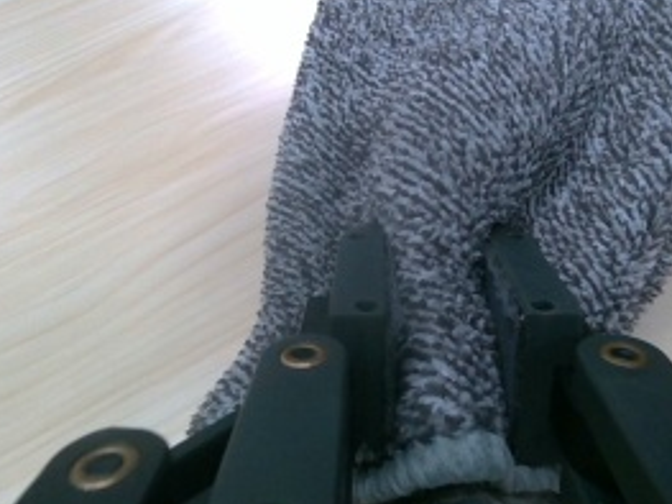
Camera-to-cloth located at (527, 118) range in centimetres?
9.1 centimetres.
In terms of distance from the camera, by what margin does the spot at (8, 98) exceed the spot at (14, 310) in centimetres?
6.1 centimetres.
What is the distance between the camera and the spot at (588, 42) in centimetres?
9.4 centimetres.
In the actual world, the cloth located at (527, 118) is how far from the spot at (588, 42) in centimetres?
2.0 centimetres.
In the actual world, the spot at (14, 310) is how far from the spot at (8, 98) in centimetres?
12.0 centimetres.
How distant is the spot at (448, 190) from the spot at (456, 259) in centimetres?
1.1 centimetres.
